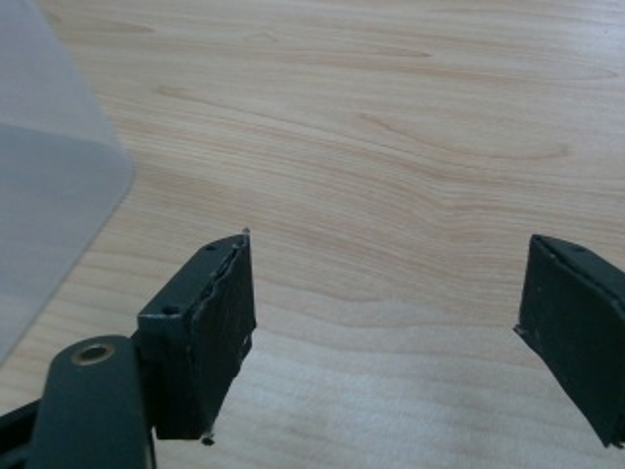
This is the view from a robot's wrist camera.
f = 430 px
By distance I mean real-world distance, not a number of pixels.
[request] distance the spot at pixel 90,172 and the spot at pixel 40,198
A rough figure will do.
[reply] I'd say 2 centimetres.
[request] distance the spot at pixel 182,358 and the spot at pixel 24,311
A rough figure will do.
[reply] I'd say 13 centimetres.
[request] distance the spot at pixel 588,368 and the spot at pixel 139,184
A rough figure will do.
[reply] I'd say 19 centimetres.
